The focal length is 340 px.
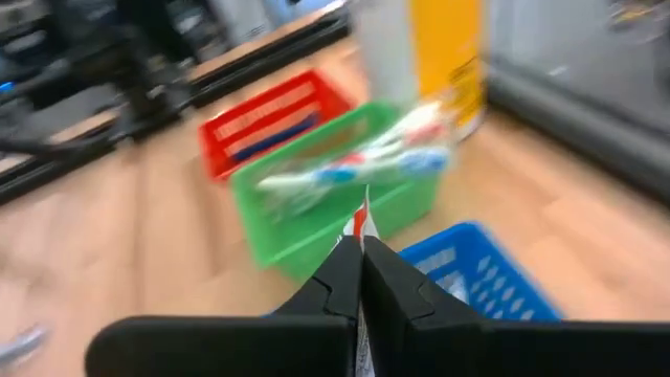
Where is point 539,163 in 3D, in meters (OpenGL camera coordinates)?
(0.175, 0.023, -0.284)

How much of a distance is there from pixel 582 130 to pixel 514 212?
0.091 m

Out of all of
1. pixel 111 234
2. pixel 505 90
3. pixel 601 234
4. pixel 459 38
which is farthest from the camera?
pixel 111 234

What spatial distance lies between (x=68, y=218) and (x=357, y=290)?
503 mm

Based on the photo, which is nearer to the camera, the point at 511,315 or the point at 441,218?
the point at 511,315

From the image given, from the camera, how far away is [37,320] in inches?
12.94

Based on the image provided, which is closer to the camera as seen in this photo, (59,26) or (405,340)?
(405,340)

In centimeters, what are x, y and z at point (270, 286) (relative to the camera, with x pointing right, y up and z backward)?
(-5.1, -7.9, -27.9)

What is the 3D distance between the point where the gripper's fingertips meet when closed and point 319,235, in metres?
0.124

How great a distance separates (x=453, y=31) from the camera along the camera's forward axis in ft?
0.826

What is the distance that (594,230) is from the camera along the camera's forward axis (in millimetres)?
234

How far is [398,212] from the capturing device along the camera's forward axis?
25.6 cm

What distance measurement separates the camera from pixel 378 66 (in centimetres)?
28.4

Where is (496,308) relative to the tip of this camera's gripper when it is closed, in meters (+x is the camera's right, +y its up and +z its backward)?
(0.086, -0.050, -0.089)

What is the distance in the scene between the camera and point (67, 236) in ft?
1.347

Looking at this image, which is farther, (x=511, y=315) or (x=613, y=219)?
(x=613, y=219)

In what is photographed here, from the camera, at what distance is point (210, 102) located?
1.772 feet

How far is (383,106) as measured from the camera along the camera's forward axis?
308 millimetres

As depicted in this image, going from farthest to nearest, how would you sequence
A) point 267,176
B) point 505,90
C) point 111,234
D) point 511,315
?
point 111,234, point 505,90, point 267,176, point 511,315

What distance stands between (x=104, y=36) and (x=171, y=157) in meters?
0.171

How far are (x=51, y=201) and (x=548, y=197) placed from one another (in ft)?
1.981

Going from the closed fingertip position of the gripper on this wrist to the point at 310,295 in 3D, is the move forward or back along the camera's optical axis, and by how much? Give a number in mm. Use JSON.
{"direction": "back", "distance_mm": 43}

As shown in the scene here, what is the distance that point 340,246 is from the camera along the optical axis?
9.4cm

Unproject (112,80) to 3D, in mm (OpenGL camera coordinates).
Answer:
(-312, 157, -478)

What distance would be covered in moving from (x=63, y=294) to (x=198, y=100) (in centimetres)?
31.8

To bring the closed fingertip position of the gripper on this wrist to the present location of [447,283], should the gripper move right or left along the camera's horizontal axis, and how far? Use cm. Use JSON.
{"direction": "right", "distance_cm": 6.4}

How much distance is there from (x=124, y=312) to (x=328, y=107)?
0.941ft
